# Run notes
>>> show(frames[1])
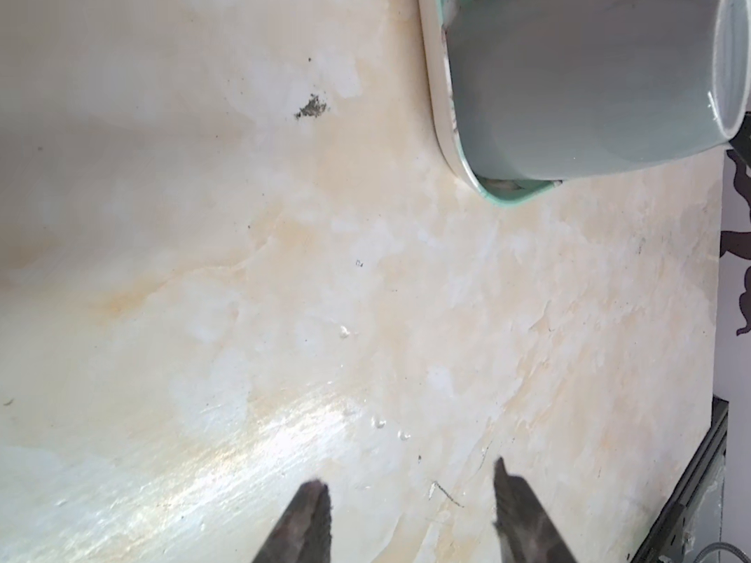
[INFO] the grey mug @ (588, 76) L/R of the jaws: Right.
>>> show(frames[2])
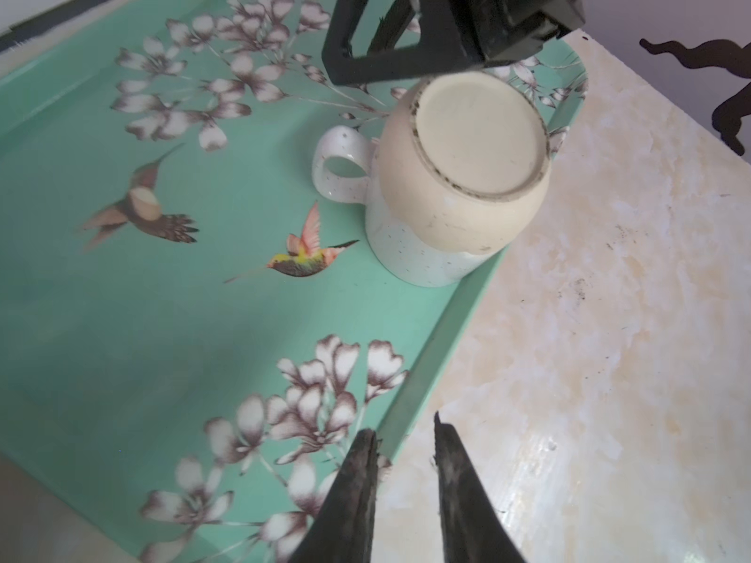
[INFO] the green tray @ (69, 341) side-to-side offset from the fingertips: Left 17.6 cm.
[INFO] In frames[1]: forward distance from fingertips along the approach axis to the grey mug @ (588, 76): 10.8 cm.
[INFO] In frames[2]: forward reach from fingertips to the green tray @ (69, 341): 7.4 cm.
